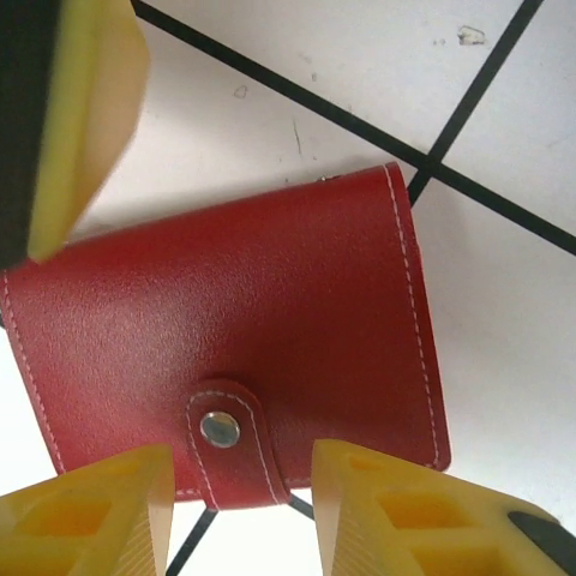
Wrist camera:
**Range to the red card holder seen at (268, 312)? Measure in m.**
Approximately 0.110 m

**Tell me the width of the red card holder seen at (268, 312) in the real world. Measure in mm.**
Approximately 103 mm

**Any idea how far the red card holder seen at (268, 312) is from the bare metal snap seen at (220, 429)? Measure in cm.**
Approximately 3.0 cm

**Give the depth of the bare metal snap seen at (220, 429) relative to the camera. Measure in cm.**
Approximately 11.3 cm

